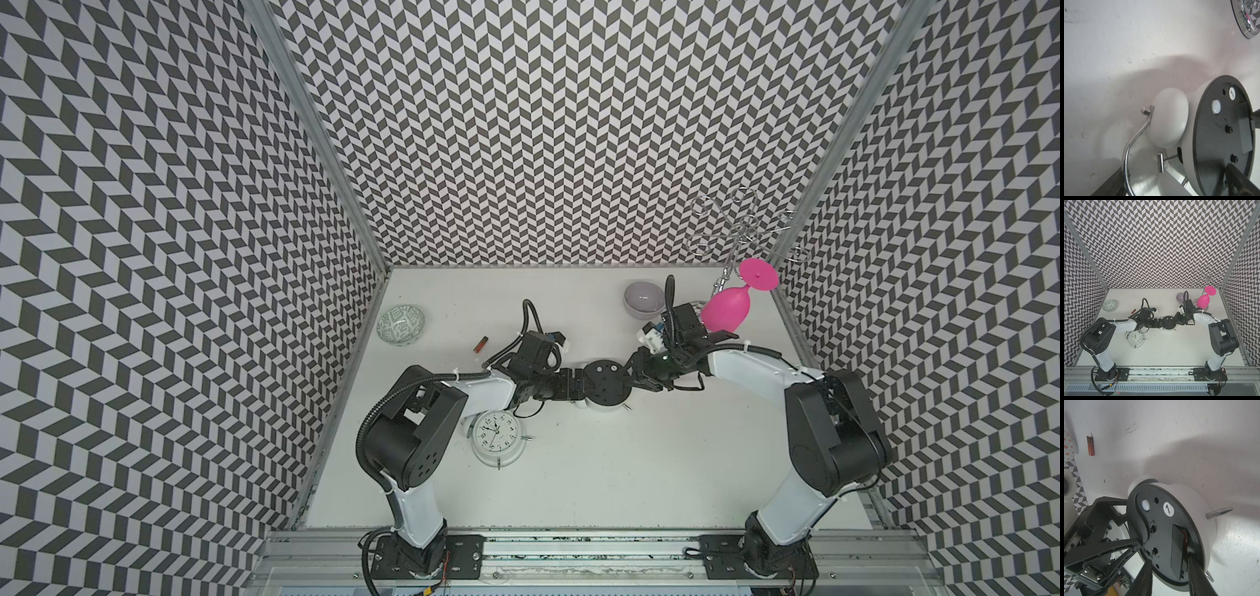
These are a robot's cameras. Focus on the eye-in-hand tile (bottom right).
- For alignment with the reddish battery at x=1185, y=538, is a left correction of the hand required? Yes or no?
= no
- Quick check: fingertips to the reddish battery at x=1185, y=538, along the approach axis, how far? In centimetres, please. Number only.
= 0.8
